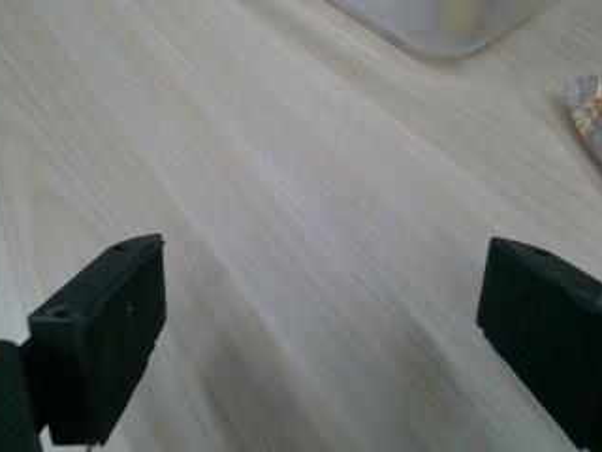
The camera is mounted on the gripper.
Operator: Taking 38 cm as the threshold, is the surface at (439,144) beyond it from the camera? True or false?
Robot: false
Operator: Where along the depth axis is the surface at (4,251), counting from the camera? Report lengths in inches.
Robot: 5.0 in
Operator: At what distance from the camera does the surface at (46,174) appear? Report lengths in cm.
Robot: 14.3 cm
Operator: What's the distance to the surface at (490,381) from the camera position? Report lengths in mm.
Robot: 113 mm
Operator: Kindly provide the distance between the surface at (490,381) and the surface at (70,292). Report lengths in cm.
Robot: 10.5 cm
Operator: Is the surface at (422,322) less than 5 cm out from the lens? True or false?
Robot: false
